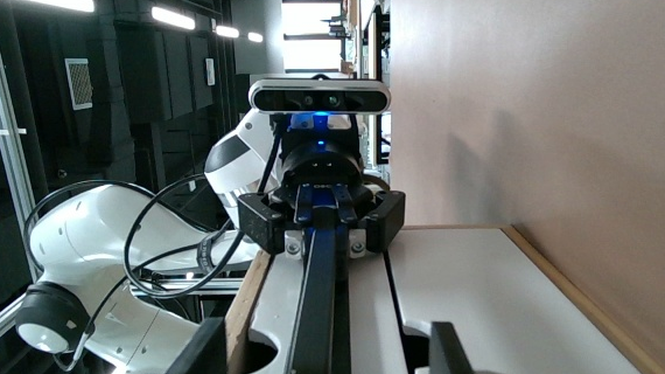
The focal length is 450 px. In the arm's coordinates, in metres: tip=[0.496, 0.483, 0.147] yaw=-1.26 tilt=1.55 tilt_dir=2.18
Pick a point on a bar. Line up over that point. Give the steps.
Bar: at (316, 312)
Spot straight below the gripper: (330, 338)
Error right in the image ≈ -0.019 m
Error up in the image ≈ -0.003 m
Image right, in the arm's axes = (cos(yaw), sin(yaw)) = (cos(-1.26), sin(-1.26)) = (0.306, -0.952)
Image up, in the arm's axes = (-sin(yaw), cos(yaw)) = (0.952, 0.306)
Move = error right × image right + error up × image up = -0.019 × (0.306, -0.952) + (-0.003) × (0.952, 0.306) = (-0.009, 0.017) m
New position = tip + move = (0.496, 0.483) + (-0.009, 0.017) = (0.487, 0.500) m
Length of the move = √((-0.009)² + 0.017²) = 0.019 m
Lined up to begin with (within 0.02 m)? 0.019 < 0.02, so yes
